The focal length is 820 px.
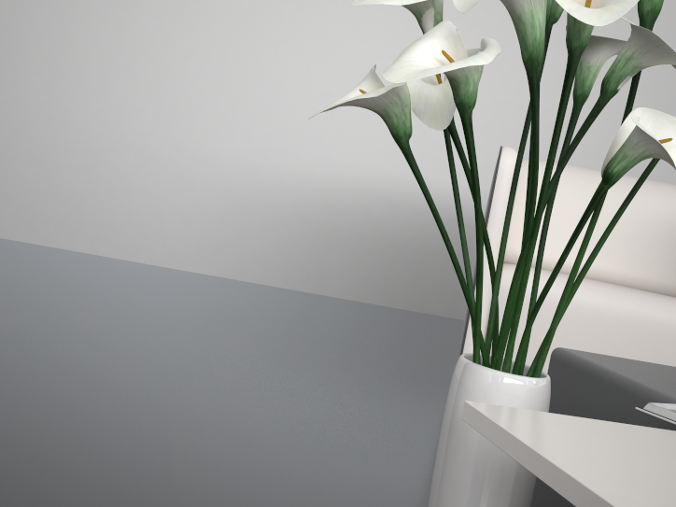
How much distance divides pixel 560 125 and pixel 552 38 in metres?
3.43

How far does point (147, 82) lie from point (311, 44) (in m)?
0.75

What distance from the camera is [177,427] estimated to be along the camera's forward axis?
151cm

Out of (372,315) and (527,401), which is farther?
(372,315)

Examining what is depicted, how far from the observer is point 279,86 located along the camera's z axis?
3.65 meters

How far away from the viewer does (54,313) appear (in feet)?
7.31

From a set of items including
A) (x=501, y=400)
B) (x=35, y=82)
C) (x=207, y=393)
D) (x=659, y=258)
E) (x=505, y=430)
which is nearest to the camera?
(x=505, y=430)

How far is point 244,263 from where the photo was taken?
371 centimetres

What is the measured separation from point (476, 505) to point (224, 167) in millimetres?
2873

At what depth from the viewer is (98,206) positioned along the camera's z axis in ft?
11.6

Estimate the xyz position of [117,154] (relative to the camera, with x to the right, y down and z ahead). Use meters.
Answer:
(-0.96, -0.43, 3.52)

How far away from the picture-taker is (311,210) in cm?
375

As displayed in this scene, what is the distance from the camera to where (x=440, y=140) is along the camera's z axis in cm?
386

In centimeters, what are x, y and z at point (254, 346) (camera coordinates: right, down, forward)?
(-23, 26, 235)

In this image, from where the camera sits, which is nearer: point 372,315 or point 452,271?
point 372,315

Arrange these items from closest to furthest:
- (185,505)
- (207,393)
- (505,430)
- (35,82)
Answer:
(505,430)
(185,505)
(207,393)
(35,82)

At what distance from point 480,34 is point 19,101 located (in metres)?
2.12

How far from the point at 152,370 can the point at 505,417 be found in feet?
4.29

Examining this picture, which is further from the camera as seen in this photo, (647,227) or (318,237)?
(318,237)

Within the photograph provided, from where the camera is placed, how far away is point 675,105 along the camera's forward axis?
13.5 ft

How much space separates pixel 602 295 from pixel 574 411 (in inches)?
33.8

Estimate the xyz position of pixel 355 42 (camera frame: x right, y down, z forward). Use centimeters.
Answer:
(8, -97, 371)

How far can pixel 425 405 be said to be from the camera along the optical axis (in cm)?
208
